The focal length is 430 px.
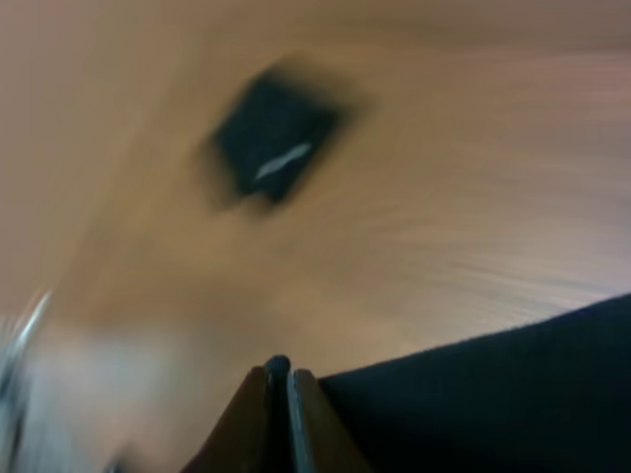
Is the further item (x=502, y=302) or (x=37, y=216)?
(x=37, y=216)

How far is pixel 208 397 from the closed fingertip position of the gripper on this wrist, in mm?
544

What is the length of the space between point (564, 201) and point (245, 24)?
653 mm

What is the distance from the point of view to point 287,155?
0.613 meters

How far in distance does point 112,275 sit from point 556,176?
728 millimetres

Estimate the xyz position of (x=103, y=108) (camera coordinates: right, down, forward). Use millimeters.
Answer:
(-428, -259, 821)

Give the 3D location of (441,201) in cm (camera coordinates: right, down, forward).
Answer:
(14.5, -4.1, 51.3)

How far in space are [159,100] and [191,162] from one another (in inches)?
9.21

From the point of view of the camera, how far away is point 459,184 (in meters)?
0.509

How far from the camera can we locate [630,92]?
0.453 metres

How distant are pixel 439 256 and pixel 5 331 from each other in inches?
33.67

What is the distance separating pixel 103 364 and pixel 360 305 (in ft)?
1.607

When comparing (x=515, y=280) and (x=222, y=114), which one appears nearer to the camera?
(x=515, y=280)

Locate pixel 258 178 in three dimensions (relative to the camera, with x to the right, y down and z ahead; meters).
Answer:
(-0.085, -0.087, 0.626)

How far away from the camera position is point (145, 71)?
864mm

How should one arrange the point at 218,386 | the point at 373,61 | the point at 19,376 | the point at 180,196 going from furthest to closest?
the point at 19,376 → the point at 180,196 → the point at 373,61 → the point at 218,386

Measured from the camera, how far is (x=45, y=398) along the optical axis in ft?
2.516

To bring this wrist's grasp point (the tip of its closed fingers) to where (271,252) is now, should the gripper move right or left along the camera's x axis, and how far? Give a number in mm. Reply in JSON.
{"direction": "left", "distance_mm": 56}

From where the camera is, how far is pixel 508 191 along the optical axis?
1.571ft

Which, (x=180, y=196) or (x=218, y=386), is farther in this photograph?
(x=180, y=196)

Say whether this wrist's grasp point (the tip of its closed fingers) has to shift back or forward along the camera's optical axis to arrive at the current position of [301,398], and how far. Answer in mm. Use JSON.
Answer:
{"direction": "back", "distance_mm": 19}

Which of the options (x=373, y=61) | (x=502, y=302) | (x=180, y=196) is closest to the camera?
(x=502, y=302)

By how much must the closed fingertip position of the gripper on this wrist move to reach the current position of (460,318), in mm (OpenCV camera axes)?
(159, 51, 365)

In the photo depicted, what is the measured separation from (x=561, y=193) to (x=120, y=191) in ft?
2.563

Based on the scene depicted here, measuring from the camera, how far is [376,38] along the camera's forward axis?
2.124 ft

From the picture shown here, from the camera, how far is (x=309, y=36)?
0.725m

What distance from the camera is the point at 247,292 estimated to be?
611 mm
